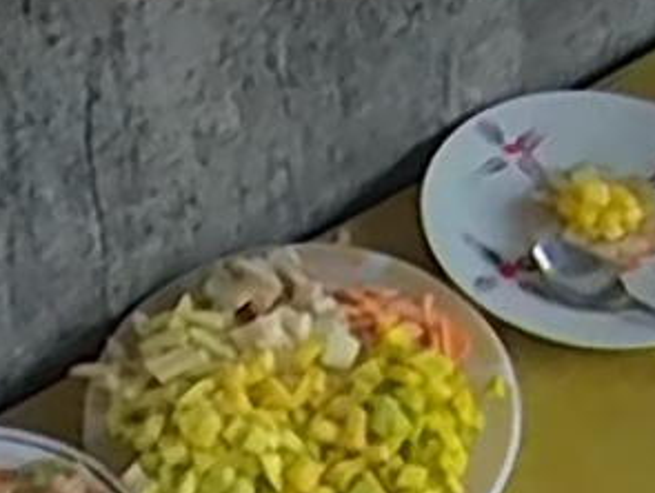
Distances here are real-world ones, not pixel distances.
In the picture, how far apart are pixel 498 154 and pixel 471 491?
26.6 cm

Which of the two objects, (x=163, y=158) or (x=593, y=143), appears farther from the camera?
(x=593, y=143)

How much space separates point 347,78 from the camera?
85.5 centimetres

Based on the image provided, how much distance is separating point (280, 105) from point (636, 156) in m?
0.254

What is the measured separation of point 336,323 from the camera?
811 millimetres

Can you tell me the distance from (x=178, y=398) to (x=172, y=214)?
4.60 inches

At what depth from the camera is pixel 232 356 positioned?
30.53 inches

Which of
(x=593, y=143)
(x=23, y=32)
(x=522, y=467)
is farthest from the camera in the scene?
(x=593, y=143)

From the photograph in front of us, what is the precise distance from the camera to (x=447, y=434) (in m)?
0.766

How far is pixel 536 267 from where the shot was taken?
0.868 metres

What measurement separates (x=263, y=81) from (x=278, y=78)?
11mm

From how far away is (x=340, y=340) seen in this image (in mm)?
799

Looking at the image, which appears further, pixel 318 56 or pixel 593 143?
pixel 593 143

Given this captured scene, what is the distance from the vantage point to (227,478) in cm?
73.8

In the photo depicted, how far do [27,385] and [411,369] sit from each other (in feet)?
0.699

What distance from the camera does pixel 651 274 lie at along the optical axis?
0.871 m

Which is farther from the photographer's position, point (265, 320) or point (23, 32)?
point (265, 320)

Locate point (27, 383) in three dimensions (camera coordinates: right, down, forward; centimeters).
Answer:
(-16.3, 7.4, 82.4)

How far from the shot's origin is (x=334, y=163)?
0.899 metres

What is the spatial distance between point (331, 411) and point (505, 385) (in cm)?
10.0

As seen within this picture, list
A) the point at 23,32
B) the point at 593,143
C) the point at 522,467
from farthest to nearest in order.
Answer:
the point at 593,143
the point at 522,467
the point at 23,32

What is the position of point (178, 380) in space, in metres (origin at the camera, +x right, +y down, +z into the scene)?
(-0.076, 0.068, 0.766)

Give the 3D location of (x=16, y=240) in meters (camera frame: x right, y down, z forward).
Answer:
(-0.157, -0.003, 0.754)
